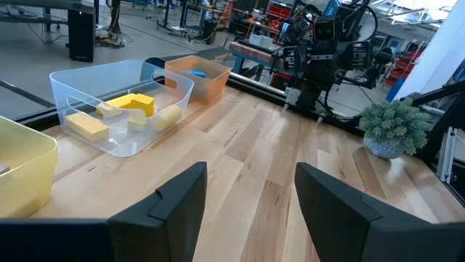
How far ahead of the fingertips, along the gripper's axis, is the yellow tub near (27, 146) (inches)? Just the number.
4.7
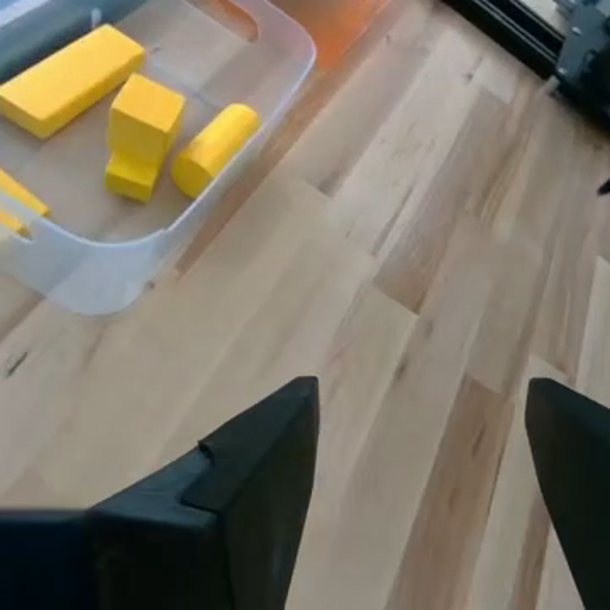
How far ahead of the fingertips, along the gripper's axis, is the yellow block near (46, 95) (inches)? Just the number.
8.7
